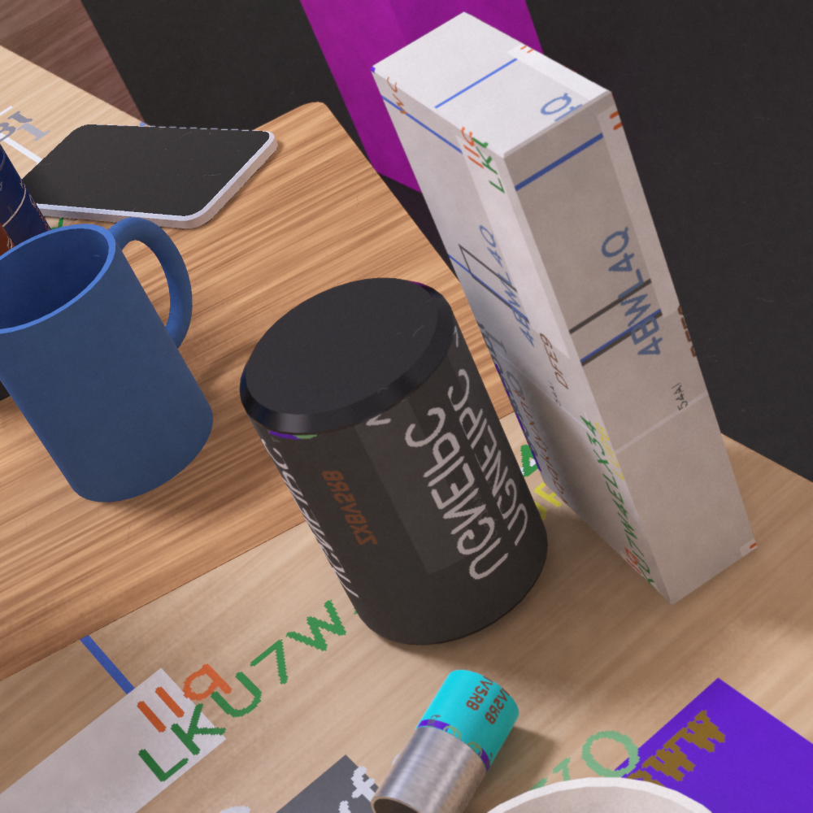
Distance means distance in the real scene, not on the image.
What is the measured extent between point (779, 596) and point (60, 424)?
0.985 ft

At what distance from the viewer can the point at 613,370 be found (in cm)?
49.0

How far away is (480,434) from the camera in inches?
21.10

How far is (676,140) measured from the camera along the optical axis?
2457 millimetres

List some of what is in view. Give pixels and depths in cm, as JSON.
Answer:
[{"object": "phone", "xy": [147, 173], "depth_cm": 89.8}, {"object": "mug", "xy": [101, 358], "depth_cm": 65.8}]

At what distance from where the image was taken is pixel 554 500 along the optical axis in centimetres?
60.7

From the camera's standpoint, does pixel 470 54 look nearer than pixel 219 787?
Yes

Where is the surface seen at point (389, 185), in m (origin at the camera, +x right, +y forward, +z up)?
(-0.027, 2.650, 0.352)

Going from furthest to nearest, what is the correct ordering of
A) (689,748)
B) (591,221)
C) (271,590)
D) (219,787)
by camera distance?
1. (271,590)
2. (219,787)
3. (689,748)
4. (591,221)

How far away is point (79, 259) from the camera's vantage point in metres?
0.701

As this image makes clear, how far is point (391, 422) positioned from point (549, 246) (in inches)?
3.23

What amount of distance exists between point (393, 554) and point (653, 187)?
191.5 centimetres

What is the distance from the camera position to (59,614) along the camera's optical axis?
65.8cm

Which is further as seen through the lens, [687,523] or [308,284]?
[308,284]

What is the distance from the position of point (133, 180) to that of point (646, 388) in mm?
469

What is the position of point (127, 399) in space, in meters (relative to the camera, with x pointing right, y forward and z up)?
(-0.113, 0.672, 0.003)

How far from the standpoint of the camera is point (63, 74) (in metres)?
2.573

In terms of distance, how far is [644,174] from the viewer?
241.9 cm
